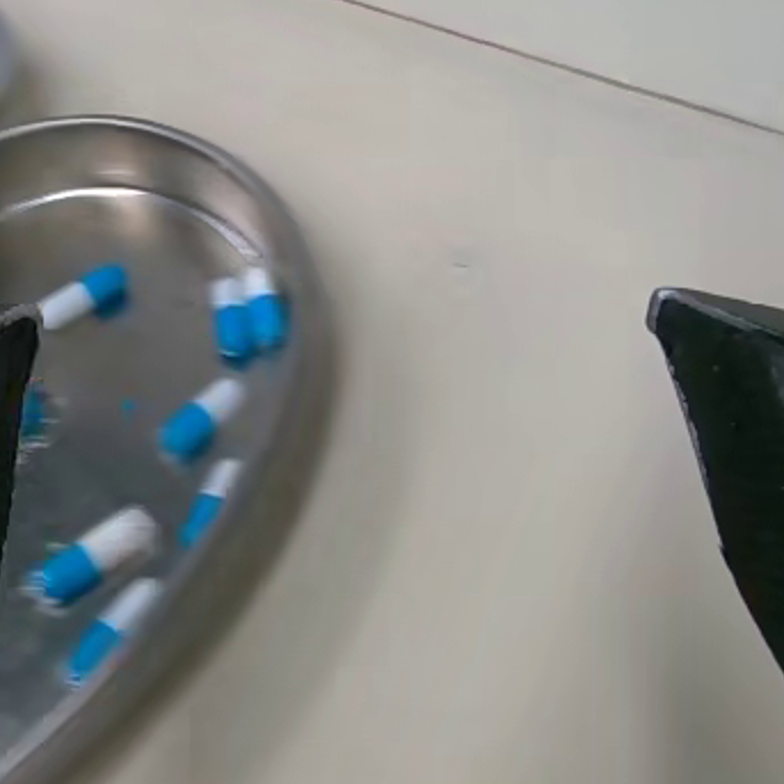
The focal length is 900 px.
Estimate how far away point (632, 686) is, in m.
0.14
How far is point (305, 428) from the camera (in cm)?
18.6
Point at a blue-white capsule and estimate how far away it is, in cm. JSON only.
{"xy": [129, 609], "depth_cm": 15.9}
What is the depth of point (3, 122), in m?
0.26
